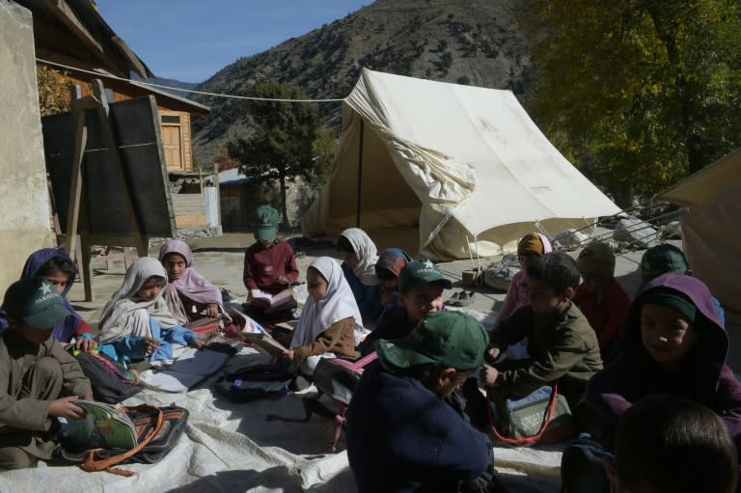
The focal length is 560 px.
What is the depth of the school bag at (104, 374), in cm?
303.9
